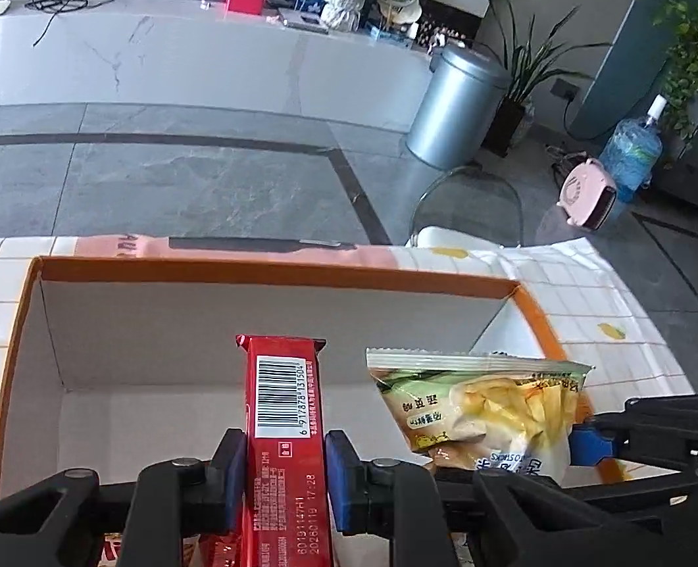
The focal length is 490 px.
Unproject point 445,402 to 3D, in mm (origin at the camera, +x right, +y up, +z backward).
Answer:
(38, -45, -183)

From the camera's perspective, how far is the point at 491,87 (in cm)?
142.9

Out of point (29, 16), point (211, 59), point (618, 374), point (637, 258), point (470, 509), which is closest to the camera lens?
point (470, 509)

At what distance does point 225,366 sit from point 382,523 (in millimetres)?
214

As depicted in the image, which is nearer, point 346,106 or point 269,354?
point 269,354

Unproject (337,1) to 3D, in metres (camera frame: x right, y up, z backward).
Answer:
(-0.011, 0.935, -1.434)

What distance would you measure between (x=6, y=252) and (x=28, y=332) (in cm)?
20.1

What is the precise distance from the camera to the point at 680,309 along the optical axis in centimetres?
161.8

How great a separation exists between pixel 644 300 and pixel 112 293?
175.8 centimetres

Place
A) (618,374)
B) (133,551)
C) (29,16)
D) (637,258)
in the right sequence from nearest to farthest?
(133,551) < (618,374) < (29,16) < (637,258)

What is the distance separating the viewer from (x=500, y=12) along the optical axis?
1722 mm

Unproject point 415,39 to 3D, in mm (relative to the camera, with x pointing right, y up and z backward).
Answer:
(262, 893, -1634)

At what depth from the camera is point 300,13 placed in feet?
4.895

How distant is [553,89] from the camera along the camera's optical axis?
208.3 cm

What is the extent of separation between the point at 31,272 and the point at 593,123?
2682 mm

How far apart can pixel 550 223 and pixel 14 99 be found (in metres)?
1.827

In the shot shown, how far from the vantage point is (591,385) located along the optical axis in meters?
0.439

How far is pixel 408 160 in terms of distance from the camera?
1593 millimetres

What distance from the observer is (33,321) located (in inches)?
7.56

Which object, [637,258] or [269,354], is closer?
[269,354]

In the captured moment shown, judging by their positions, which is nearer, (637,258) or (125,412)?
(125,412)

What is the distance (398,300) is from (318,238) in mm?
873

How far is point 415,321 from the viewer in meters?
0.311
